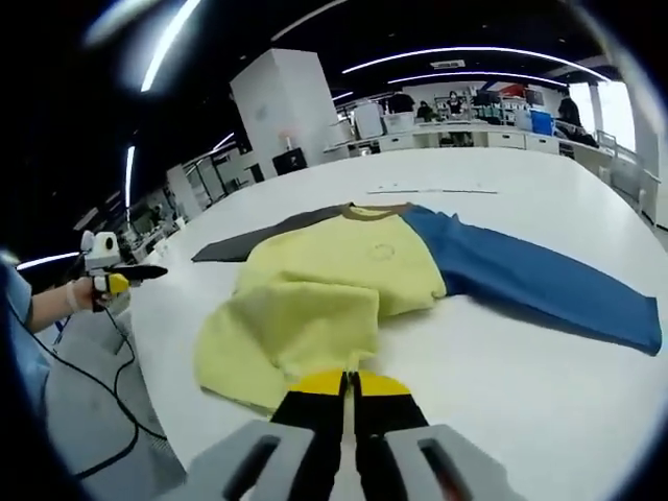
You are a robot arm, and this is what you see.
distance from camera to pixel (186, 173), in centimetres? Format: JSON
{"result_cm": 419.0}

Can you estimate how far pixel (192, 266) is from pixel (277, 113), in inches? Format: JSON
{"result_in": 100.8}

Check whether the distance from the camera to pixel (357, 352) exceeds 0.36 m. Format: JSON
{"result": false}

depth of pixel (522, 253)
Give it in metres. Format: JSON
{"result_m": 0.193}

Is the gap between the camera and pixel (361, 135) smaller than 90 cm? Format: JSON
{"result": false}

